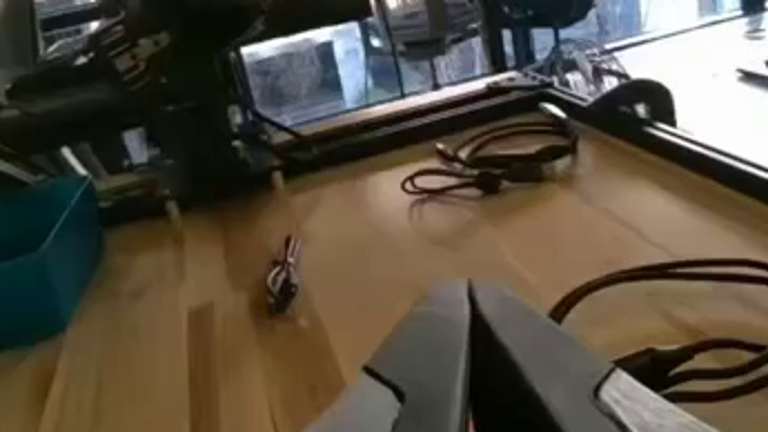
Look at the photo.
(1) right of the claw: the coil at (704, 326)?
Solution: Yes.
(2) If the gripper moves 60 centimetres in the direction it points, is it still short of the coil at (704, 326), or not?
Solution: No.
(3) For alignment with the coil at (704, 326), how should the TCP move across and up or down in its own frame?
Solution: Right: 15.5 centimetres; down: 15.9 centimetres.
